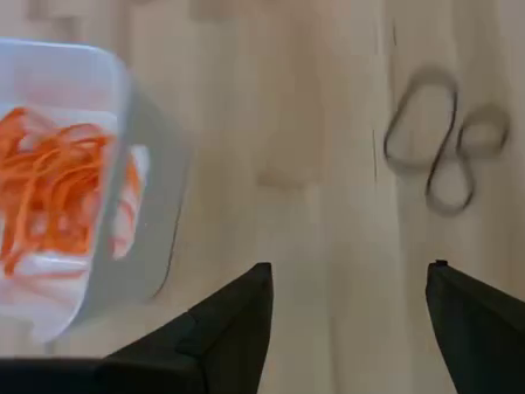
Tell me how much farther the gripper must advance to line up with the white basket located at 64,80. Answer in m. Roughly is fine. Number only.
0.13
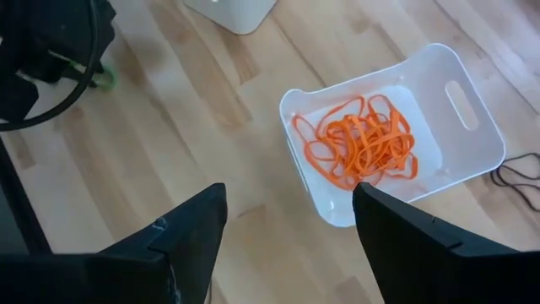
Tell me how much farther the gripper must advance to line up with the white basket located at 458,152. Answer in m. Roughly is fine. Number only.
0.19
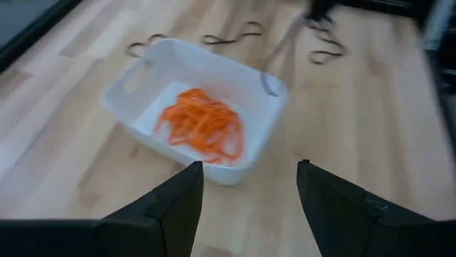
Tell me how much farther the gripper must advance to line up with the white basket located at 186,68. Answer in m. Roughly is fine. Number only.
0.27
